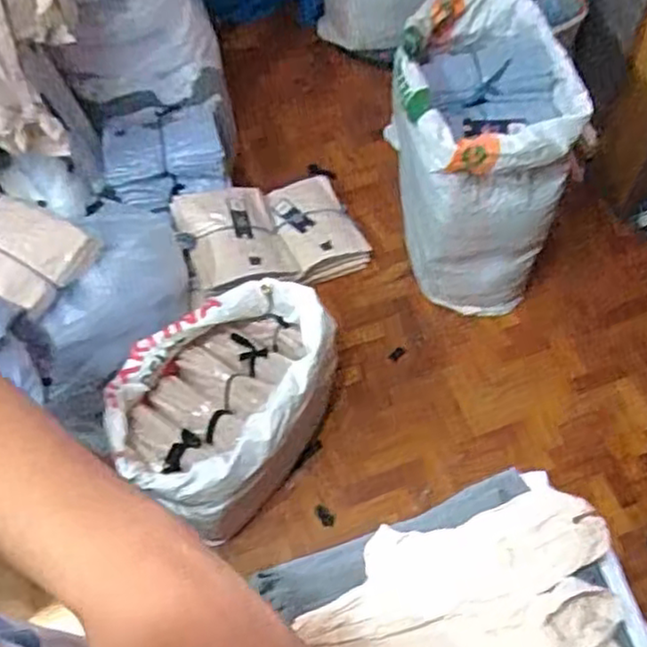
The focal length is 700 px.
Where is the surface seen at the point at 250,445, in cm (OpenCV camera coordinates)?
(-12.2, 20.8, 118.3)

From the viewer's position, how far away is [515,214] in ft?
4.38

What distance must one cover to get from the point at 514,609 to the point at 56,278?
3.476 ft

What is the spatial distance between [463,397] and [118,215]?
0.82 meters

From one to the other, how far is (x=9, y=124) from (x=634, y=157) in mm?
1327

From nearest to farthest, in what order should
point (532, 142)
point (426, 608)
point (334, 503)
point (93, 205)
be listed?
1. point (426, 608)
2. point (532, 142)
3. point (334, 503)
4. point (93, 205)

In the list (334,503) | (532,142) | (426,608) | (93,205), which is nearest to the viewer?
(426,608)

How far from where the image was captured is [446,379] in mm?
1549

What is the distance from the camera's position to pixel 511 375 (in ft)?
5.03

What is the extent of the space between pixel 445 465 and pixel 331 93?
110.2 centimetres

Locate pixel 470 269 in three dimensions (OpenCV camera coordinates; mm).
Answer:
(313, -114, 1470)

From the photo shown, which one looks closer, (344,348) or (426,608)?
(426,608)

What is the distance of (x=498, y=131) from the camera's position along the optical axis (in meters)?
1.26

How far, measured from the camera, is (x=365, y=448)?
4.740 feet

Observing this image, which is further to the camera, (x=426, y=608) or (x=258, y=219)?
(x=258, y=219)

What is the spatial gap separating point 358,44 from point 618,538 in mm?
1450

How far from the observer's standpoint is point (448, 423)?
4.904 feet

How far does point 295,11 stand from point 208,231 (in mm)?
858

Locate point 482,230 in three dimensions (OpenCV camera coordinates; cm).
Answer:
(31.5, -18.1, 137.0)

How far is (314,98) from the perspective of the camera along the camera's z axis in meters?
2.00

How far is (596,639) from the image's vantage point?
67.5 centimetres

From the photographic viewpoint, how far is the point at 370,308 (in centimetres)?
164.5
